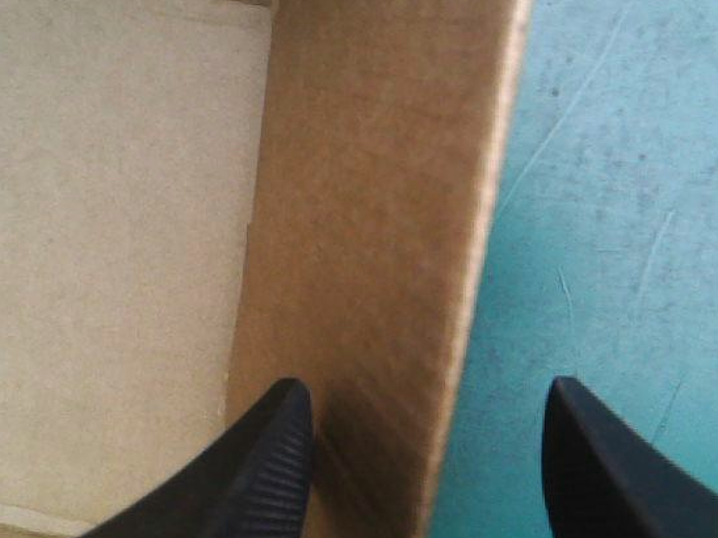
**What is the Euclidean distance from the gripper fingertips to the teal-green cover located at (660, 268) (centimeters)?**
10.4

